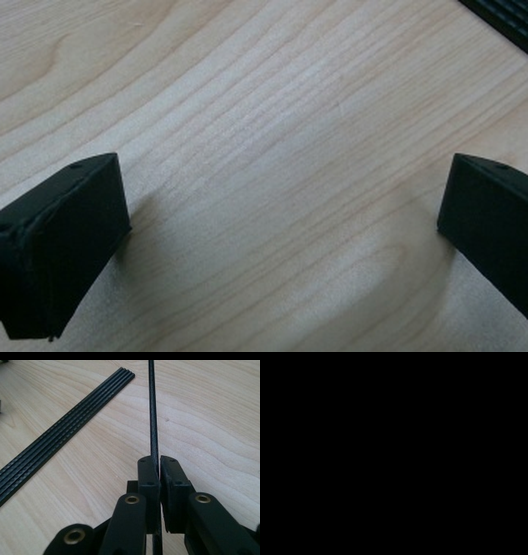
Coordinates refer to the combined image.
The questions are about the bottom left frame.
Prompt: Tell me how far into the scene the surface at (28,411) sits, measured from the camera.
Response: About 21.3 centimetres

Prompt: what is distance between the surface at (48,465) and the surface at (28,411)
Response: About 8.1 centimetres

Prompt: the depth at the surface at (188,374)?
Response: About 19.1 centimetres

